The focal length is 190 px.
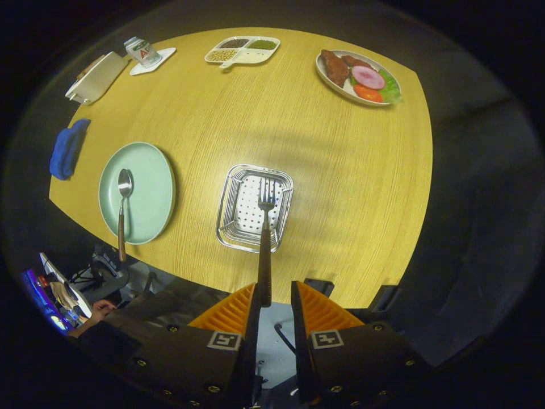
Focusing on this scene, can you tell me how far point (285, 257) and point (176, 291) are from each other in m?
0.75

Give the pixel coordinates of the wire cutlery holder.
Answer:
(255, 207)

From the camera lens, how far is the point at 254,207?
29.1 centimetres

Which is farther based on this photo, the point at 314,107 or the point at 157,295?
the point at 157,295

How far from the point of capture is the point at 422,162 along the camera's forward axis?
29.2 centimetres

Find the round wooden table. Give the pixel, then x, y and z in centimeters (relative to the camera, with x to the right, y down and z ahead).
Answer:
(336,169), at (10.8, -6.8, 29.5)

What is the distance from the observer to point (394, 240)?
0.29 meters

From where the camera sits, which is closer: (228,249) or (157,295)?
(228,249)

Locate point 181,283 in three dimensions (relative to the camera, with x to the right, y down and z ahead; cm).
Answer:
(-48.8, 47.8, 83.0)

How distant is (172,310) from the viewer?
1.796ft

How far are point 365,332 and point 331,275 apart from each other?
25.6 centimetres

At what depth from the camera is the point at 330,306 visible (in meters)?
0.09

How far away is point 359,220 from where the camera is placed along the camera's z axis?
293mm

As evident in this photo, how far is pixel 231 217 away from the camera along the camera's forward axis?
0.28 metres

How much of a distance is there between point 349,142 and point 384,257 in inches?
9.86

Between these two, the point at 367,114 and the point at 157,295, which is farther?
the point at 157,295

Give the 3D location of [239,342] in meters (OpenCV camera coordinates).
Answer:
(-0.015, 0.069, 0.059)

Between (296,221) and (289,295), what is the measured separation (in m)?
0.15

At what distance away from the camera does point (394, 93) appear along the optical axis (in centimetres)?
26.7
